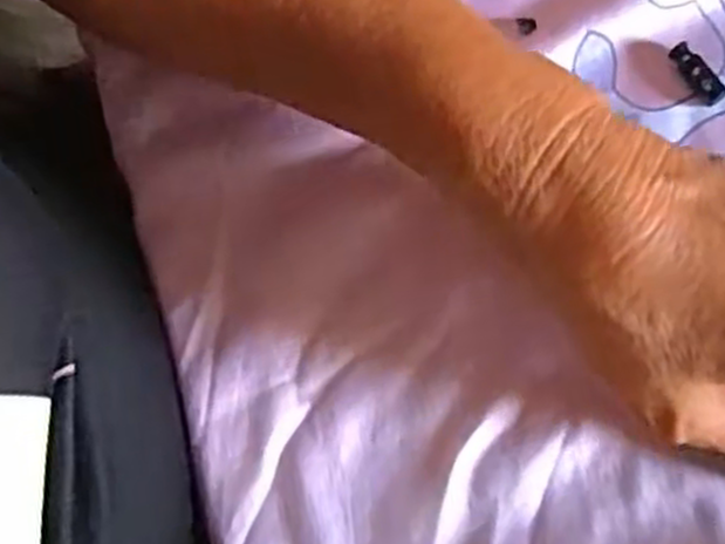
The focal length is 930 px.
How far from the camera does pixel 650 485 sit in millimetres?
290

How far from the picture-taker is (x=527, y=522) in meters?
0.295

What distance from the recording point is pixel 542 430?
0.981 ft

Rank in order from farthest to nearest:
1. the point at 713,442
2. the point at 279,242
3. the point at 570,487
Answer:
the point at 279,242 → the point at 570,487 → the point at 713,442

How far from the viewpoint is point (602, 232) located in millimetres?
224

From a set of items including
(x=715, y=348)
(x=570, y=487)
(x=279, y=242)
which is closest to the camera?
(x=715, y=348)

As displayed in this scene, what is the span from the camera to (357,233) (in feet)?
1.058

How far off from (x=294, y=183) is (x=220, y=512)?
0.109 meters

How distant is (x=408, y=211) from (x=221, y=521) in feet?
0.374

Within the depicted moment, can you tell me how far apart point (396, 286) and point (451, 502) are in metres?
0.071

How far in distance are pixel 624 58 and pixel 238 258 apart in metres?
0.153

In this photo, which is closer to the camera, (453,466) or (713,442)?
(713,442)

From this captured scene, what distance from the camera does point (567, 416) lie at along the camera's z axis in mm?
298

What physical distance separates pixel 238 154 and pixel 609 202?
6.04 inches

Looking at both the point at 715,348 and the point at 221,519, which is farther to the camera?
the point at 221,519

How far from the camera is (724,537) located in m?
0.284

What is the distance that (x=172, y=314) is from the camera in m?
0.332

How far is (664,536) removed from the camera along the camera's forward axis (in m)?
0.288

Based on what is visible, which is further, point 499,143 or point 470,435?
point 470,435

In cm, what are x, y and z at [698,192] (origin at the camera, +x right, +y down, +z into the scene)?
(8.6, -2.0, 22.9)

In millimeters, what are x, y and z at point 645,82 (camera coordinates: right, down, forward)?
(101, -67, 317)

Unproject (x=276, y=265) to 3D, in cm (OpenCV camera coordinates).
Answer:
(-2.8, -0.3, 32.7)

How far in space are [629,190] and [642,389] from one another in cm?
5.3
